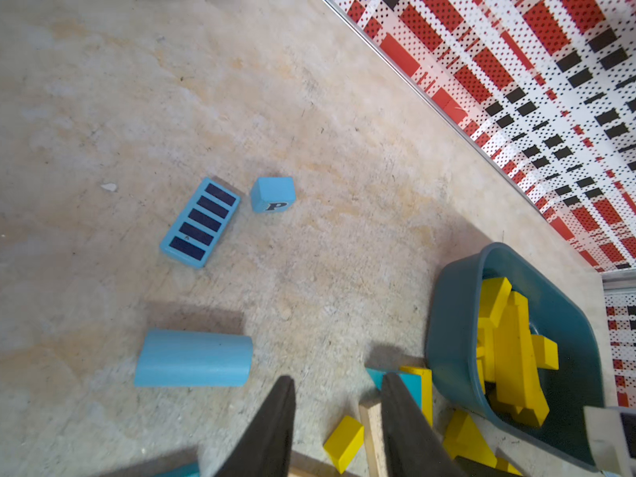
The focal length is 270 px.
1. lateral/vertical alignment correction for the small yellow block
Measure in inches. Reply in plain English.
To aim the arm at the small yellow block, jog it 0.2 inches to the right and 5.1 inches down.
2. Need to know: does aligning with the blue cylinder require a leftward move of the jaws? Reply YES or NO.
YES
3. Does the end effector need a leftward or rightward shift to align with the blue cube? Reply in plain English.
The side of the gripper that the blue cube is on is the left.
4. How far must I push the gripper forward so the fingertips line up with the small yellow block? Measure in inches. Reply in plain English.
Depth-wise, along the approach, the small yellow block lies in front of the fingers by 2.0 inches.
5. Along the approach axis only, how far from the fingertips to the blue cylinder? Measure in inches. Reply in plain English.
The approach depth from the fingertips to the blue cylinder is about 1.9 inches.
